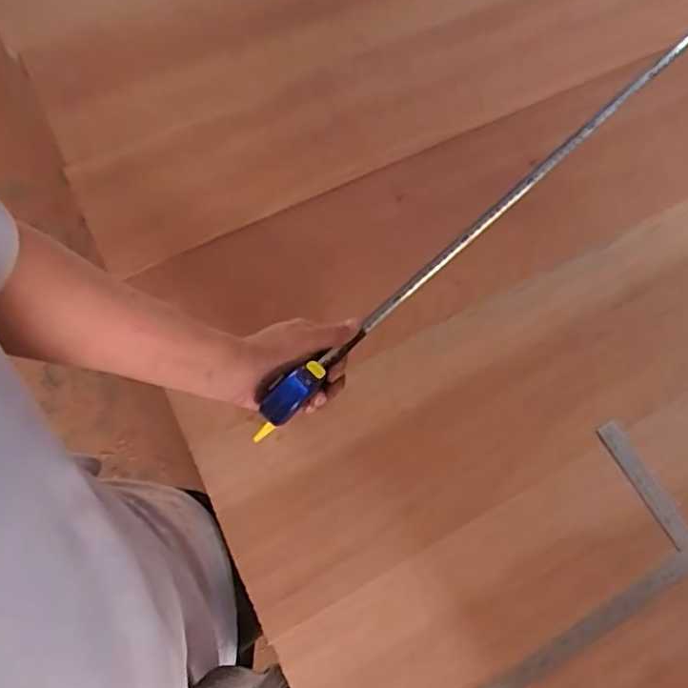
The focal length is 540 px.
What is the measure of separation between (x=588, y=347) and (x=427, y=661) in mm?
361

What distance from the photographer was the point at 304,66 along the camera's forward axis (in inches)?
29.08

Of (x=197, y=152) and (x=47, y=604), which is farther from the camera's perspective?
(x=197, y=152)

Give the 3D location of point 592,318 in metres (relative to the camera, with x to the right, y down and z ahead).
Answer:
(0.286, -0.028, 0.579)

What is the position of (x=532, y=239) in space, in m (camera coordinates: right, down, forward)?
(0.226, -0.122, 0.616)

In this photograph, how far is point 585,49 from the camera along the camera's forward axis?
71.8 cm

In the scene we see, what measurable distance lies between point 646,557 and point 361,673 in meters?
0.291

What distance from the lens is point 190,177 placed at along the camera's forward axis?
0.729 meters

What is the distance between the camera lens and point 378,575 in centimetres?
51.3

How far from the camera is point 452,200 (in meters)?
0.662

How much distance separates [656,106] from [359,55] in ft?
1.270

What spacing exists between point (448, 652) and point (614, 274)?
0.444 metres

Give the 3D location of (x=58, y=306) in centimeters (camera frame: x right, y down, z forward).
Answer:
(-19.8, -2.5, 44.5)

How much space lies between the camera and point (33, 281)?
43.5 cm

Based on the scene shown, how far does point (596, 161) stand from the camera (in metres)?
0.631

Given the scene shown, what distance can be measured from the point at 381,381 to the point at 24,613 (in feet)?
1.277

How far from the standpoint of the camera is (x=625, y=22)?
72.9cm

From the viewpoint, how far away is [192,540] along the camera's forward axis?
0.520 m

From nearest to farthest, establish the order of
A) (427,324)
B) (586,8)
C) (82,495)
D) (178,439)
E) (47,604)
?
(47,604) → (82,495) → (427,324) → (586,8) → (178,439)

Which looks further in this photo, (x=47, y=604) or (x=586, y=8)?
(x=586, y=8)

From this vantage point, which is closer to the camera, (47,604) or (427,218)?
(47,604)

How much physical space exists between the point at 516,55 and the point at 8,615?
818mm

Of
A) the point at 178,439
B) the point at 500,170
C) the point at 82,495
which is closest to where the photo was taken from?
the point at 82,495
